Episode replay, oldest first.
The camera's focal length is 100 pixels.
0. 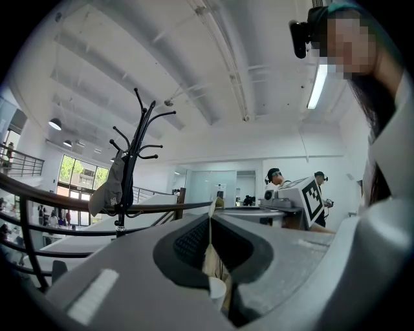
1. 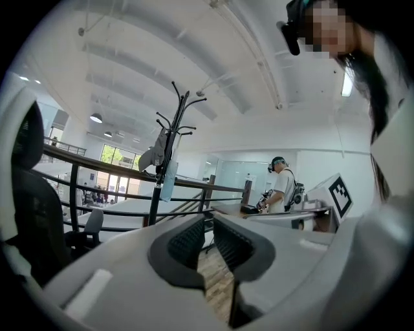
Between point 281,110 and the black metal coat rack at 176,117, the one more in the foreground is the black metal coat rack at 176,117.
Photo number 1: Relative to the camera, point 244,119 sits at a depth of 3.04 metres.
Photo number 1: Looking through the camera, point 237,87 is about 2.17 metres away.
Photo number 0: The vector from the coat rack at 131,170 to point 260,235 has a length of 0.55 metres.
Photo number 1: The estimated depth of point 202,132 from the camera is 4.34 metres.
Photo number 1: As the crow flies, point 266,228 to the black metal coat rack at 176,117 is 0.69 metres.
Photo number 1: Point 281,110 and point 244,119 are 1.19 metres apart.
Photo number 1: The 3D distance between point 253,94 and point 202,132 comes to 2.66 metres.
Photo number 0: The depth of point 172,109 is 2.77 metres.
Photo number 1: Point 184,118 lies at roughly 4.16 metres from the camera.
